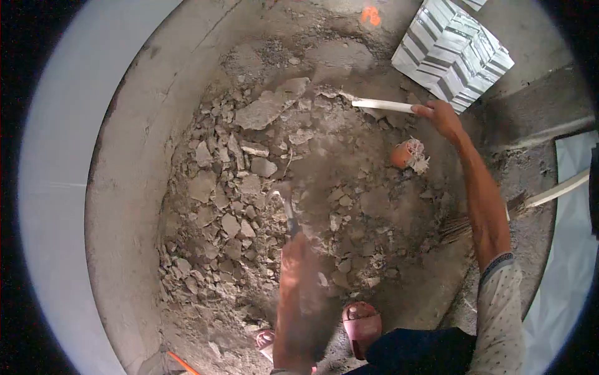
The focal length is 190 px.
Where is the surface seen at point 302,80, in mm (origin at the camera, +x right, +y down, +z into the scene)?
(-26, -299, 465)

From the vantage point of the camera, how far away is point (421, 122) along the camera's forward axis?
46.2 centimetres

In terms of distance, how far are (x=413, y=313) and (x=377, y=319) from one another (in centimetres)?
13.9

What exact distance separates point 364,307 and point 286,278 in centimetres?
27.2

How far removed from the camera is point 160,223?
44.2cm

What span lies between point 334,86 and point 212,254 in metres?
0.566

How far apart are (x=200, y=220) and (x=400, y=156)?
573 mm

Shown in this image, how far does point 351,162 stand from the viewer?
18.67 inches

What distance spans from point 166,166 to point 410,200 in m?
0.660

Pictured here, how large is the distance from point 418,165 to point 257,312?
58.7cm

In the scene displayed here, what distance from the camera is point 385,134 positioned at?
480mm

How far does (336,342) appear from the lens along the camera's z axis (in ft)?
1.525

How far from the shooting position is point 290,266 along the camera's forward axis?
36.1 centimetres

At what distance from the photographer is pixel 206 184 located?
460 millimetres

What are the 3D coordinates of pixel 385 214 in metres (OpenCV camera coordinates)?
(0.192, 0.062, 0.474)

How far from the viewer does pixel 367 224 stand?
47.1 cm

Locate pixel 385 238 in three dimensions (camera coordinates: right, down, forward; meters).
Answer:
(0.194, 0.128, 0.470)

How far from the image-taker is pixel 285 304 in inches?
13.59
